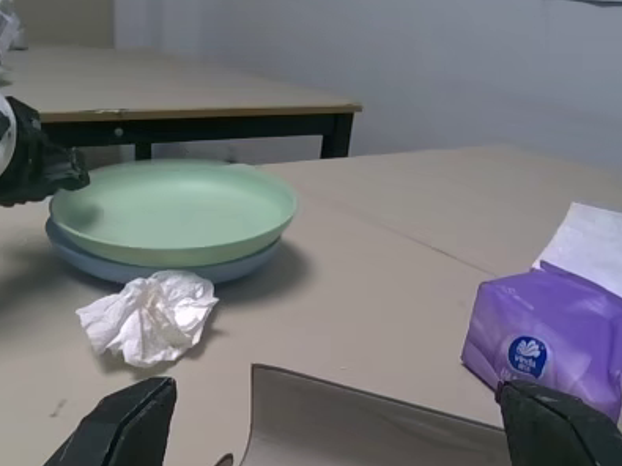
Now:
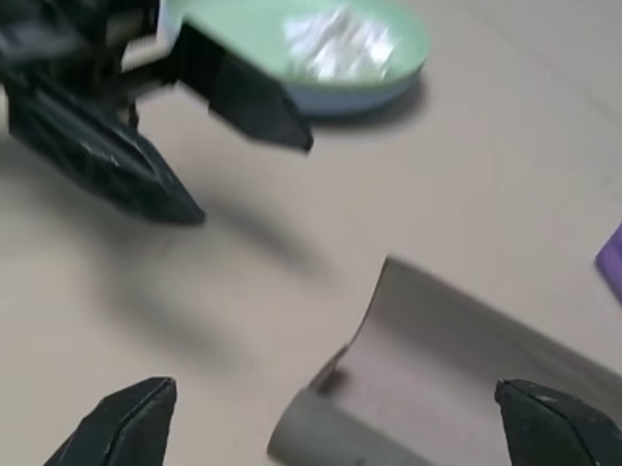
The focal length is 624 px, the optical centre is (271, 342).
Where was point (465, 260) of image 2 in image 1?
[343, 376]
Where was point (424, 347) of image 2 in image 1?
[309, 445]
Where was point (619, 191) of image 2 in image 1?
[471, 307]
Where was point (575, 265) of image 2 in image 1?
[444, 366]
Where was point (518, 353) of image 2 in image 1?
[391, 427]
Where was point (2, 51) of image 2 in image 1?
moved
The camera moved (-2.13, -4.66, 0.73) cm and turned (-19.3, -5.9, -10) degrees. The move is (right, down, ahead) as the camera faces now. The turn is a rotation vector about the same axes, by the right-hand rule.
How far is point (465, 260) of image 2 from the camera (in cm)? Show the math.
Match in image 1: (343, 376)
Lens distortion: small
With the camera's turn undone = (343, 376) rotated by (19.3, 5.9, 10) degrees = (425, 179)
Shift in y = 179 - 260 = -81 px
Pixels from centre = 179 - 342 = -163 px
Depth = (focal length * move down - pixels from centre * move ahead) / shift = (624 * (-4.66) - (-163) * 0.73) / (-81) = (-2907.84 - (-118.99)) / (-81) = -2788.85 / (-81) = 34.4 cm
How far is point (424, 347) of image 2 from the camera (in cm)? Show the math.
Match in image 1: (309, 445)
Lens distortion: small
With the camera's turn undone = (309, 445) rotated by (19.3, 5.9, 10) degrees = (374, 245)
Shift in y = 245 - 347 = -102 px
Pixels from centre = 245 - 342 = -97 px
Depth = (focal length * move down - pixels from centre * move ahead) / shift = (624 * (-4.66) - (-97) * 0.73) / (-102) = (-2907.84 - (-70.81)) / (-102) = -2837.03 / (-102) = 27.8 cm
